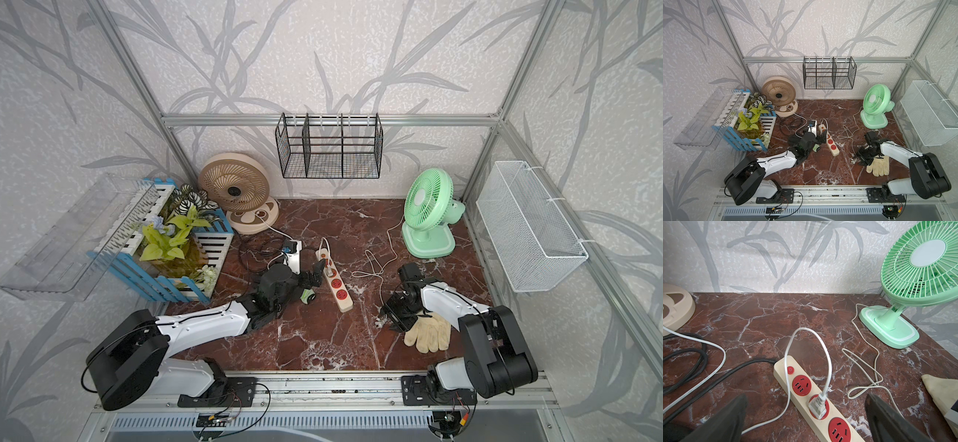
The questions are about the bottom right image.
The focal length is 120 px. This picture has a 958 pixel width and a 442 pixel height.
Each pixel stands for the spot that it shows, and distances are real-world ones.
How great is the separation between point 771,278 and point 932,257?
46.7 centimetres

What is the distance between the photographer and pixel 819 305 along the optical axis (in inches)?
19.34

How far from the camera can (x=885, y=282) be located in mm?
374

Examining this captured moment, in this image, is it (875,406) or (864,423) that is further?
(864,423)

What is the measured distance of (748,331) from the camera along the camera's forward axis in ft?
1.064

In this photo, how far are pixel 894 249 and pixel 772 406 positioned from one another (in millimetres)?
493

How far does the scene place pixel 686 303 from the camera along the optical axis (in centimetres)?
31.2

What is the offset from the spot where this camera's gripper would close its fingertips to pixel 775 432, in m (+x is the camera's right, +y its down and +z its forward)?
(-0.055, 0.105, 0.106)

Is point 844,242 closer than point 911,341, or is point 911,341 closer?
point 911,341

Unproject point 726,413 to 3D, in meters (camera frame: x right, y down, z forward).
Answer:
(-0.050, 0.046, 0.072)

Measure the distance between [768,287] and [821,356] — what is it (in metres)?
0.343

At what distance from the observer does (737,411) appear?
0.082 m

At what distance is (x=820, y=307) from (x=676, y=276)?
47.0 cm

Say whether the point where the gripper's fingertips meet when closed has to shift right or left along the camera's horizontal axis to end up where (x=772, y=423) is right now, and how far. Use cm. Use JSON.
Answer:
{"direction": "left", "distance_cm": 6.2}

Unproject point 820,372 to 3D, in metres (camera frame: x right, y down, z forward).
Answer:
(0.024, 0.090, 0.296)

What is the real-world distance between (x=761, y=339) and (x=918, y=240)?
1.529 feet

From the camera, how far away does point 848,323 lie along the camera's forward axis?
454 millimetres

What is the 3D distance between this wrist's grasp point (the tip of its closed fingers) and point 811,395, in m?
0.143

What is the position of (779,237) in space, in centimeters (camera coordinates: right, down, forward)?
(-10.1, -28.8, 40.1)

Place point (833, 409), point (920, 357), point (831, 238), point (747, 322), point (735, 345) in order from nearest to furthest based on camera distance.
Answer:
point (833, 409) → point (735, 345) → point (747, 322) → point (920, 357) → point (831, 238)

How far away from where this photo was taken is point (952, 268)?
0.877 ft

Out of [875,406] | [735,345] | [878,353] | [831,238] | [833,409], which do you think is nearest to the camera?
[875,406]

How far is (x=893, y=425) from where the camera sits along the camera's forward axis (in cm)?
6.8

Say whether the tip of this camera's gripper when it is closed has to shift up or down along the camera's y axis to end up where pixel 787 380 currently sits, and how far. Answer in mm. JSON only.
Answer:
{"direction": "down", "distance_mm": 33}

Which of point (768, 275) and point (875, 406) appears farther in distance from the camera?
point (768, 275)

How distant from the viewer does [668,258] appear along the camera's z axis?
1.088ft

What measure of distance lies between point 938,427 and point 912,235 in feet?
1.437
